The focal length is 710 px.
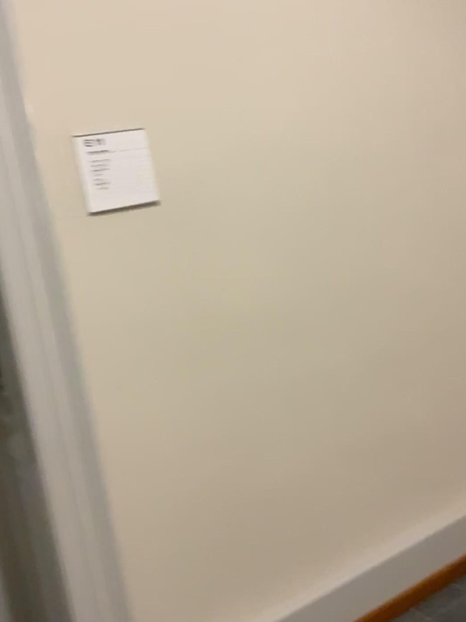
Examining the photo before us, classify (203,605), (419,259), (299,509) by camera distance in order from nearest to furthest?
(203,605) → (299,509) → (419,259)

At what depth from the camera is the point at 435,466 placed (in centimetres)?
260

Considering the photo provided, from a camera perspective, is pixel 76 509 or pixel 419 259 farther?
pixel 419 259

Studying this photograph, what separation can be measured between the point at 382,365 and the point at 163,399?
2.71 ft

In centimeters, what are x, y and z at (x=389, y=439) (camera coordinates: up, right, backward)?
(-44, 54, -248)

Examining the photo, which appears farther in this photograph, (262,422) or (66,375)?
(262,422)

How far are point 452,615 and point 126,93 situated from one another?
1967mm

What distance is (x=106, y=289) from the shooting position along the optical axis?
194cm

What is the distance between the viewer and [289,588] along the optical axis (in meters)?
2.30

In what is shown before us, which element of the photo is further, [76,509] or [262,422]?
[262,422]

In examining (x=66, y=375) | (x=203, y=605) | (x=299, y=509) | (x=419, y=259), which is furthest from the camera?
(x=419, y=259)

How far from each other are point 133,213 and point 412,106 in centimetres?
114

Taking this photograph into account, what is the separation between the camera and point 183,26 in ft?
6.63

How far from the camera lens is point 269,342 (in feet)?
7.26

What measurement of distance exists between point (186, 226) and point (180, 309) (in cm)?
24

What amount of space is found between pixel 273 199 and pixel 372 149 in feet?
1.48

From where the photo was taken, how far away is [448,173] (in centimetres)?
258

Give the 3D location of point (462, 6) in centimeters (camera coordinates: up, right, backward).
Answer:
(114, 86, -258)

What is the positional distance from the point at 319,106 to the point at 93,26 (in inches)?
30.6

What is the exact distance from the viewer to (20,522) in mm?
2461

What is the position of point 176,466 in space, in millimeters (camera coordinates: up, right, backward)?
(-444, -162, -2067)

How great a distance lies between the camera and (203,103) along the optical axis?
6.76 ft

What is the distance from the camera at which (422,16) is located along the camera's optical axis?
249 cm
